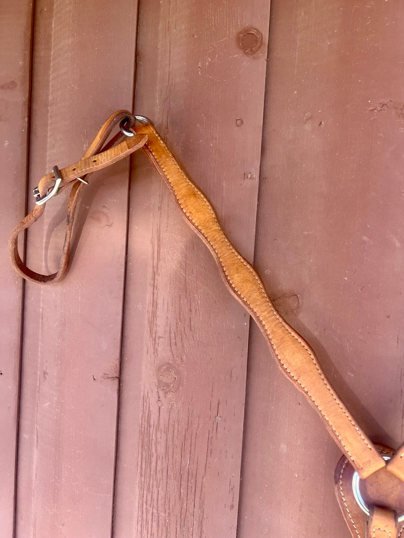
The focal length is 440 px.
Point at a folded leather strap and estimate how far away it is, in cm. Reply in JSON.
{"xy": [68, 180], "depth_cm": 47.3}
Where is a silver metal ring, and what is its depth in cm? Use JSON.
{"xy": [127, 128], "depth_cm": 48.3}
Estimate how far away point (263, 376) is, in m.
0.483
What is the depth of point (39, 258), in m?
0.537
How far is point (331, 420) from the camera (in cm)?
43.7
